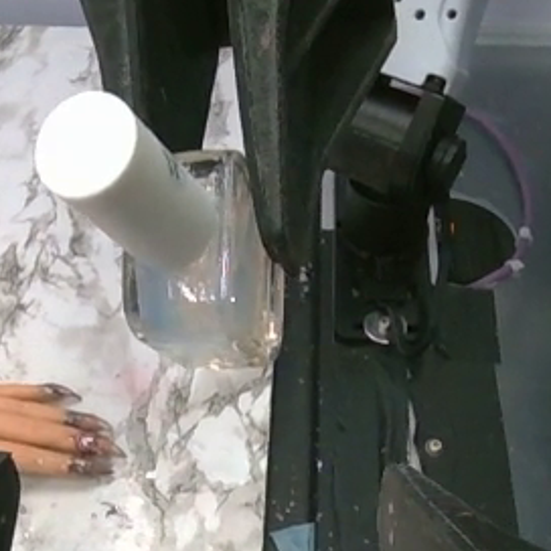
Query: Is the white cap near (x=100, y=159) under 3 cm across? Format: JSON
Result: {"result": true}
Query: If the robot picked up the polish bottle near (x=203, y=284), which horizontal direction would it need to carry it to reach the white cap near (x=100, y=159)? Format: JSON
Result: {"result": "left"}
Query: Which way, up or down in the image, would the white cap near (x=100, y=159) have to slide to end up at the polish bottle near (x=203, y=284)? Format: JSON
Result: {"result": "down"}
